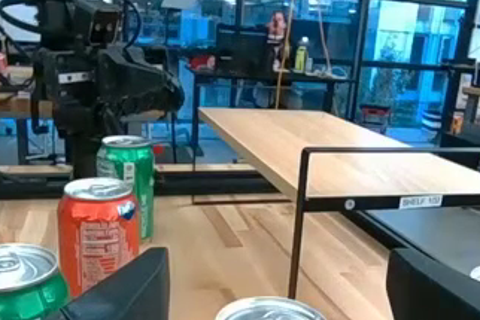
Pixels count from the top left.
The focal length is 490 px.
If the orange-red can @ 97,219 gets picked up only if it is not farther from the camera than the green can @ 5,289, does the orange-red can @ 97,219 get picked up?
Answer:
No.
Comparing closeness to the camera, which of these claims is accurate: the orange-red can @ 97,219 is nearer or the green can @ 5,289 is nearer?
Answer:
The green can is nearer.
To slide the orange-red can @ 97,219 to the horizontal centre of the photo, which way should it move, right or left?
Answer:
Right.
